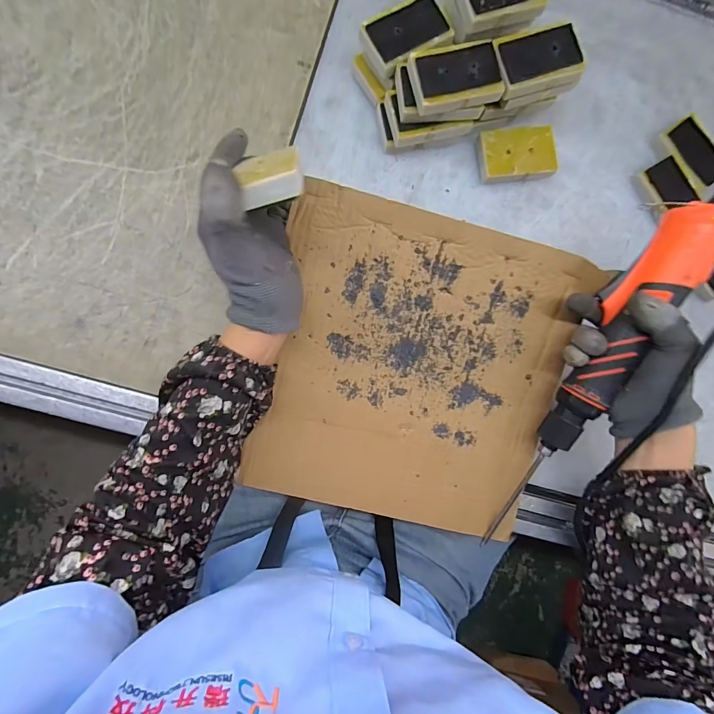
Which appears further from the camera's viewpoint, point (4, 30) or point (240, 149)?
point (4, 30)

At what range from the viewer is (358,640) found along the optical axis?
9.69 inches

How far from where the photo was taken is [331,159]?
40.3 cm

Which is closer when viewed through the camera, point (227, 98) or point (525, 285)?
point (525, 285)

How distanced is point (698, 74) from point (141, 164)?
0.642 m

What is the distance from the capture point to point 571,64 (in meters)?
0.356

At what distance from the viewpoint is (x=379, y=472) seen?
38.0cm

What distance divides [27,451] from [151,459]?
3.550 ft

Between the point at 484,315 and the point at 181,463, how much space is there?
0.288 meters

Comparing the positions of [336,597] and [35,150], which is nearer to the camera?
[336,597]

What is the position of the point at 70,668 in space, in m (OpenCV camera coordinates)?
(-0.143, 0.156, 0.189)

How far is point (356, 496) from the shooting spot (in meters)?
0.381

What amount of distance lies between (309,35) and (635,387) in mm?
476

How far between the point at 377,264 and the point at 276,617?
0.281 metres

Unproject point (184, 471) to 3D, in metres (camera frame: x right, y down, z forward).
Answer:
(-0.134, 0.089, 0.293)

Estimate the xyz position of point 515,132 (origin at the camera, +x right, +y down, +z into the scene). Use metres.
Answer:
(0.170, -0.240, 0.404)

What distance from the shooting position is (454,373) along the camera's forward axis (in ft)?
1.209

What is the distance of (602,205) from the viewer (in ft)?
1.401

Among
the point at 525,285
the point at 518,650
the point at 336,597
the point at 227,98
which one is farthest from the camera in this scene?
the point at 518,650

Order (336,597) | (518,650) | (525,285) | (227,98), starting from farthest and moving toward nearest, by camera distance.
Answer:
(518,650) > (227,98) > (525,285) > (336,597)

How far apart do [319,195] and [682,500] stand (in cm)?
39.2

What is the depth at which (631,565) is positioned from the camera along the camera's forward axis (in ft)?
1.053

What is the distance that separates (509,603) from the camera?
1132 mm
